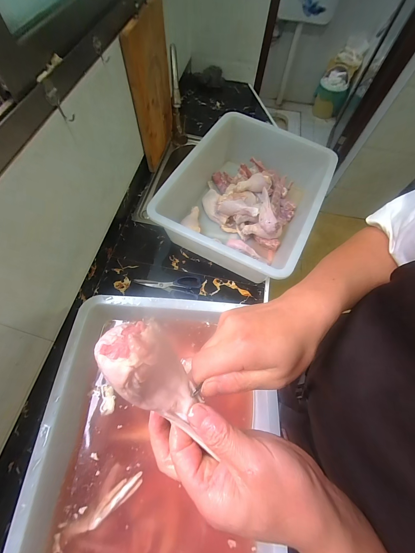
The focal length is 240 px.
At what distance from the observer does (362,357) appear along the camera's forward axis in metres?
0.250

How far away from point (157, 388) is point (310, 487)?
4.90 inches

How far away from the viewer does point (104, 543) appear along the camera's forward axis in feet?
1.237

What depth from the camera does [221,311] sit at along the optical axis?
47.7cm

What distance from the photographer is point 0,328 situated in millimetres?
356

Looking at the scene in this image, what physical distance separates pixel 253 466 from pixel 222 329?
0.097 metres

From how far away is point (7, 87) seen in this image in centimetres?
30.9

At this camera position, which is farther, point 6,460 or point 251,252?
point 251,252

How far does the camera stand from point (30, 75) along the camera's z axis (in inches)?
13.13

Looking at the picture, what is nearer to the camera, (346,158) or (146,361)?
(146,361)

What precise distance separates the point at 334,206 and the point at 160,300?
1.485 metres

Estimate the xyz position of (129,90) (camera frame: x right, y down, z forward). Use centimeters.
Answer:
(-19.5, -46.6, 58.3)

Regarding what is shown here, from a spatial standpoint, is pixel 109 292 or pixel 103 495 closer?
pixel 103 495

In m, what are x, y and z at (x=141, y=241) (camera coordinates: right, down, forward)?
(-0.198, -0.105, 0.704)

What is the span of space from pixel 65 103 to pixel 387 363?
570 mm

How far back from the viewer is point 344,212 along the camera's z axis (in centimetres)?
155.7

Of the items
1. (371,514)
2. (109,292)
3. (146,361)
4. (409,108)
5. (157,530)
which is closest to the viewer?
(146,361)

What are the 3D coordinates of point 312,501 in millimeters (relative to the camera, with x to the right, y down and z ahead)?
(70, 149, 160)

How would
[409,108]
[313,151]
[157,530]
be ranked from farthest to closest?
[409,108] > [313,151] > [157,530]

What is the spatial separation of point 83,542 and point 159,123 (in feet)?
3.265

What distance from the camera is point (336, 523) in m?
0.164

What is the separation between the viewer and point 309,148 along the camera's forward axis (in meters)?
0.711

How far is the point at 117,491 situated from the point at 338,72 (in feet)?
6.344
